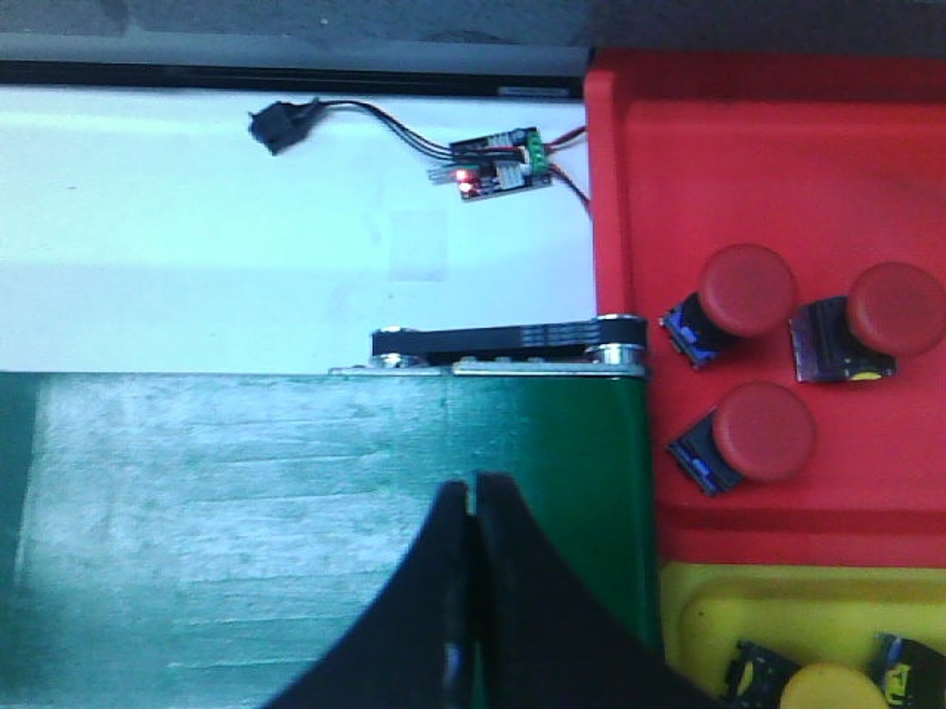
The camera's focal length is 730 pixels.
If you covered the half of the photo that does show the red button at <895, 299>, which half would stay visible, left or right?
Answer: Left
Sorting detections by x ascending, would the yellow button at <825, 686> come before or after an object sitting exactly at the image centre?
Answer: After
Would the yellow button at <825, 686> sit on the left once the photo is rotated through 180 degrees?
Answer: Yes
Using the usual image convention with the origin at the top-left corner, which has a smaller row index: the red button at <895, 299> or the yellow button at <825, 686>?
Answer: The red button
